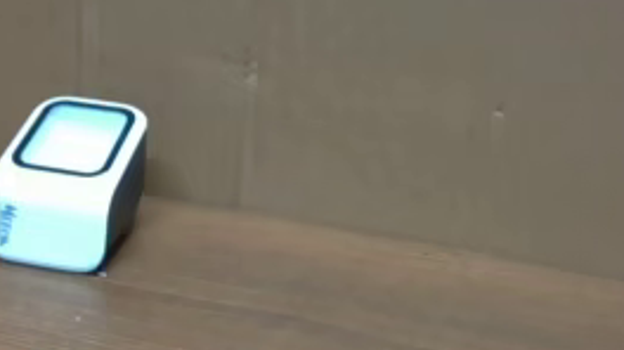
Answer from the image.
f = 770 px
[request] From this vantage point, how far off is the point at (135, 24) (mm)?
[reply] 619
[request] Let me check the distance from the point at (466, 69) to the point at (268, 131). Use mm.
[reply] 161
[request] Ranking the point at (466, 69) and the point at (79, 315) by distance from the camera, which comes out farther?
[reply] point at (466, 69)
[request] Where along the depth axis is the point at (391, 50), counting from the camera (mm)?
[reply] 589
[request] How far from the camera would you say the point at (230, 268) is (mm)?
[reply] 548
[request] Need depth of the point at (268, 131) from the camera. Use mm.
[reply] 627
